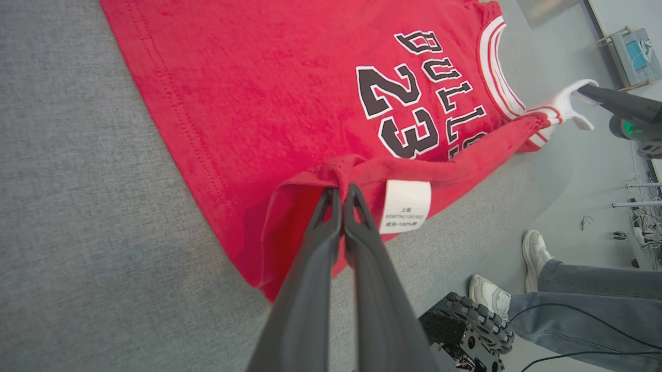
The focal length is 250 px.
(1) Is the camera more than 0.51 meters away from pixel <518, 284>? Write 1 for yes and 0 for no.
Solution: 1
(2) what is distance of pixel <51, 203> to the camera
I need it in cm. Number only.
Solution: 11
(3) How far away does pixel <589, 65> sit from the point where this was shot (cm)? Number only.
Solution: 216
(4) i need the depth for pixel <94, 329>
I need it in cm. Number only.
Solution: 11
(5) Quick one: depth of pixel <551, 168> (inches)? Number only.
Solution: 17
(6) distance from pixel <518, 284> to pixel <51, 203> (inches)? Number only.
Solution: 45
